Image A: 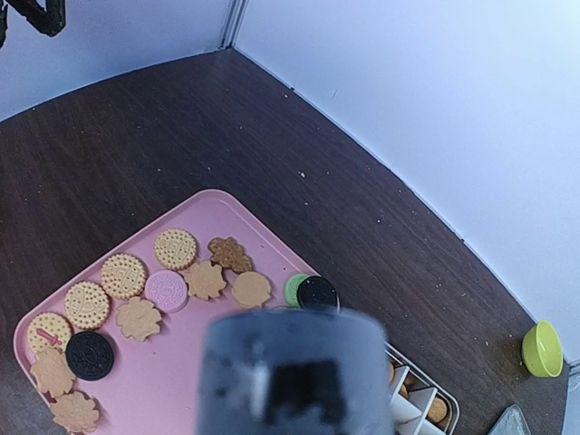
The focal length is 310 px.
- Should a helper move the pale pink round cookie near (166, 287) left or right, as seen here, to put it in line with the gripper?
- Right.
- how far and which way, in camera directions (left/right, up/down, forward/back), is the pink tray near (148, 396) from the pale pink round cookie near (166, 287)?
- Left by 0.003 m; down by 0.090 m; back by 0.062 m.
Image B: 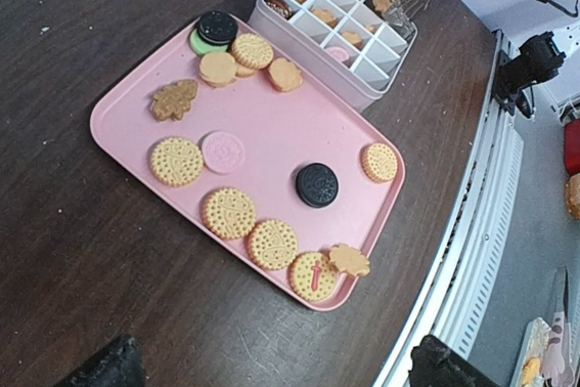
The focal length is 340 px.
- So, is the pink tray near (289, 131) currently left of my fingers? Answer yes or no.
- No.
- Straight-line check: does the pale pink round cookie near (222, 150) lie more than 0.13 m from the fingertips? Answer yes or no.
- Yes.
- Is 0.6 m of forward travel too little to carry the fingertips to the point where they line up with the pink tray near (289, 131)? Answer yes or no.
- No.
